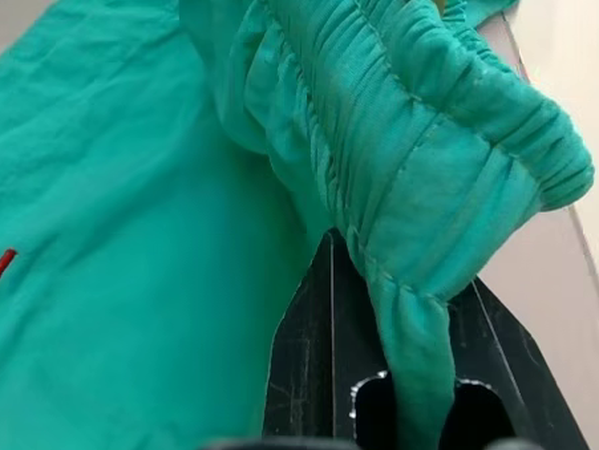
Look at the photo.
Query: Check if the surface at (118, 312) is closer to camera than the waistband at (416, 159). (Y/N)
Result: N.
Query: In terms of depth, which comes first from the camera: the surface at (335, 73) or the surface at (203, 132)?
Result: The surface at (335, 73).
Query: Determine whether the surface at (566, 23) is located at a distance greater than 60 cm from the camera. (Y/N)
Result: N.
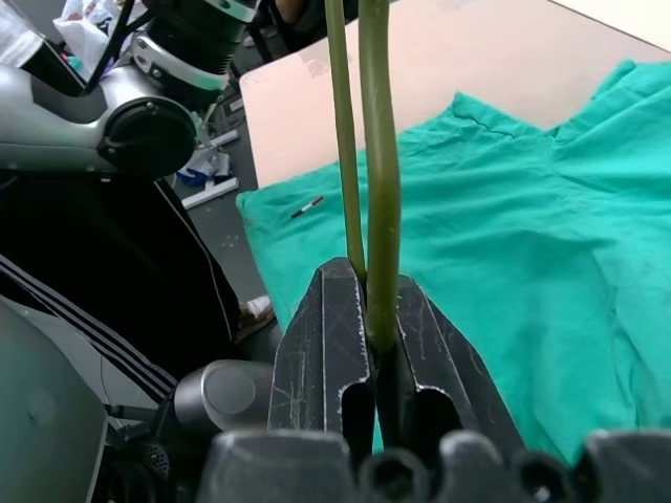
Query: Check if the surface at (627, 110) is closer to camera than the surface at (30, 423). (Y/N)
Result: N.
Query: In terms of depth, which comes first from the camera: the surface at (130, 452) or the surface at (274, 126)?
Result: The surface at (130, 452).
Query: Determine whether the surface at (501, 133) is located at a distance greater than 60 cm from the camera. (Y/N)
Result: N.
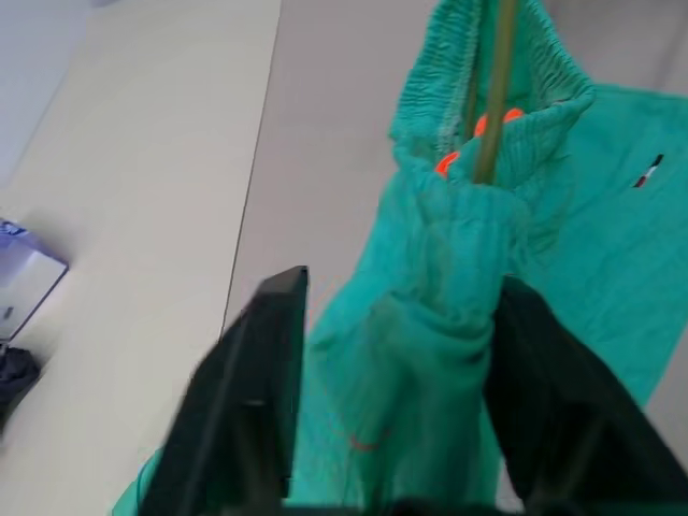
Query: Check if the surface at (573, 94) is closer to camera than the surface at (83, 62). (Y/N)
Result: Y.
Query: In terms of depth, which comes first from the camera: the gathered cloth at (452, 269) or the surface at (670, 162)?
Result: The gathered cloth at (452, 269).
Query: Determine whether the surface at (455, 201) is located at a distance greater than 20 cm from the camera. (Y/N)
Result: N.
